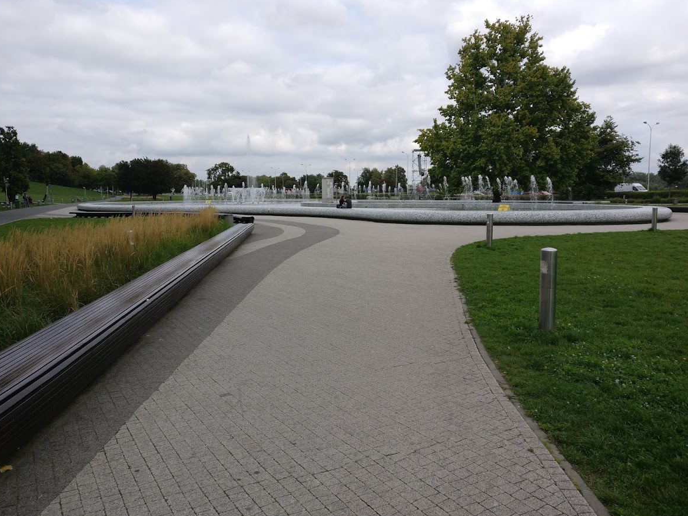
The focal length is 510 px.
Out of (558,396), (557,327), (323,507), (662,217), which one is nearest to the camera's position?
(323,507)

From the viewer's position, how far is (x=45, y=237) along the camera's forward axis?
8478 mm

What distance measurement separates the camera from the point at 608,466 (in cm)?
309

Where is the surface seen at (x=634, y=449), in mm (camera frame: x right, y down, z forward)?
(1877, 1235, 3281)

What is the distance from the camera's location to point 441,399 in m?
4.16

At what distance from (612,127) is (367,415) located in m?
62.2

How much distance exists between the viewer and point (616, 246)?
12657 mm

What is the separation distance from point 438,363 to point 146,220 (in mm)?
10163

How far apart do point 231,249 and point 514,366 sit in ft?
30.8

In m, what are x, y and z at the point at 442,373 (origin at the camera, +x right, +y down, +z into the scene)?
(0.92, 1.08, 4.75)

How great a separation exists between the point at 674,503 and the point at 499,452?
3.14ft

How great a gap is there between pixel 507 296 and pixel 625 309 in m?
1.60

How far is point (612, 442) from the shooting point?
336cm

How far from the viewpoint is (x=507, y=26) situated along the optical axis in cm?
3329

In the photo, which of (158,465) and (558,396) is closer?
(158,465)

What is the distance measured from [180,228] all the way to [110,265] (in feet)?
18.5

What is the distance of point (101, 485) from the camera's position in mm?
3023

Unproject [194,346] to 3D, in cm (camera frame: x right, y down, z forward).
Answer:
(-166, 99, 567)

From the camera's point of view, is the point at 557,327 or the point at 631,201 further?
the point at 631,201

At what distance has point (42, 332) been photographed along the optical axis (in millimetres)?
4921

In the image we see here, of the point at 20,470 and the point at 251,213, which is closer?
the point at 20,470

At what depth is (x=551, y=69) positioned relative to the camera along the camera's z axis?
109 feet

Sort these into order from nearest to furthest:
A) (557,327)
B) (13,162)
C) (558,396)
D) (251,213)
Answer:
(558,396) < (557,327) < (251,213) < (13,162)
